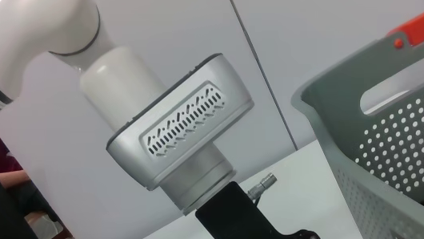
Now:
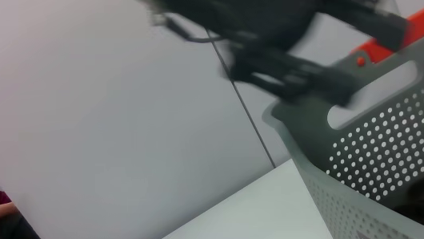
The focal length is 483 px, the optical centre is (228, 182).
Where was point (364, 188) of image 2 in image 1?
[394, 178]
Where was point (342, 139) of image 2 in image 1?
[375, 126]
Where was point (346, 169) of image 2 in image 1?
[376, 158]
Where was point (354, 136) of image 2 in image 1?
[387, 123]
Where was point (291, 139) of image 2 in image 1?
[322, 127]
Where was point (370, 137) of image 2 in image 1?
[404, 125]
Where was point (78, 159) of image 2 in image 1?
[95, 134]
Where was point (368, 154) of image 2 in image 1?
[401, 142]
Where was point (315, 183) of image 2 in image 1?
[345, 174]
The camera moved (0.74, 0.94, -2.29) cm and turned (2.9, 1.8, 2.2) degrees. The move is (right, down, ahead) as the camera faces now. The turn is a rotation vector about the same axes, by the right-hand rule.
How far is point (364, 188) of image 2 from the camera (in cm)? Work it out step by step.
Match in image 1: (394, 178)
Lens distortion: small
Corrected for the turn = (394, 178) rotated by (-2.9, -1.8, -2.2) degrees = (377, 196)
Shift in x = 377 - 364 = 13 px
Pixels from centre = 377 - 228 = 149 px
Depth = (focal length * move right - pixels from centre * move ahead) / shift = (483 * 0.74 - 149 * (-2.29)) / 13 = (357.42 - (-341.21)) / 13 = 698.63 / 13 = 53.7 cm
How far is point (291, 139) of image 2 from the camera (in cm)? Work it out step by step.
Match in image 1: (322, 127)
Lens distortion: small
Corrected for the turn = (322, 127) rotated by (-2.9, -1.8, -2.2) degrees = (304, 149)
Shift in x = 304 - 291 = 13 px
Pixels from centre = 304 - 228 = 76 px
Depth = (focal length * move right - pixels from centre * move ahead) / shift = (483 * 0.74 - 76 * (-2.29)) / 13 = (357.42 - (-174.04)) / 13 = 531.46 / 13 = 40.9 cm
